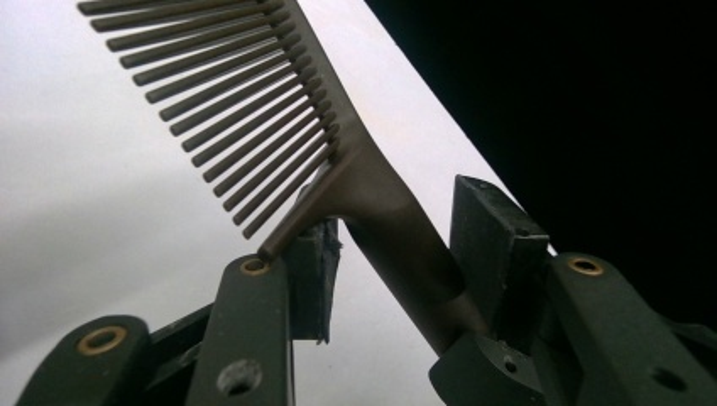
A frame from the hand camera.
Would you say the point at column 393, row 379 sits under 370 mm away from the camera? yes
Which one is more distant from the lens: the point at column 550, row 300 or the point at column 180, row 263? the point at column 180, row 263
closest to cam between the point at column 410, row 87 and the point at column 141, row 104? the point at column 141, row 104
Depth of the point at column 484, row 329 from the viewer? 87 mm
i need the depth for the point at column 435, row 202 305 mm
